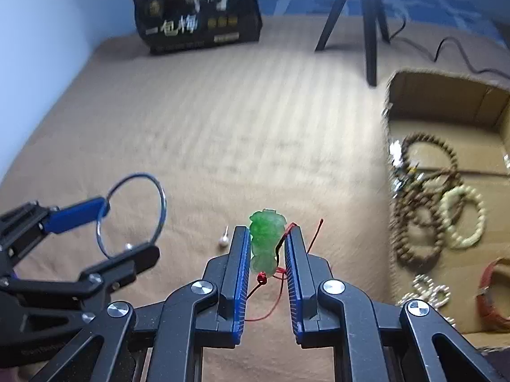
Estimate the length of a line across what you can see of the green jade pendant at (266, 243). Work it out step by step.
Actual span: about 3.0 cm
Edges: (265, 273), (268, 209)
Apparent span = sqrt((268 - 265)^2 + (273 - 209)^2) = 64 px
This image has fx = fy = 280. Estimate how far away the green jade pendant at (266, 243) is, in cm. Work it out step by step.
Depth = focal length * actual span / apparent span = 280 * 3.0 / 64 = 13.1 cm
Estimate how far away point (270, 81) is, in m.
0.386
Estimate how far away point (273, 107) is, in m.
0.350
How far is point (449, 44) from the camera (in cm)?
39.0
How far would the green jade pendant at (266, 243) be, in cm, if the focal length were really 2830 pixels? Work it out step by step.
Depth = focal length * actual span / apparent span = 2830 * 3.0 / 64 = 132.7 cm
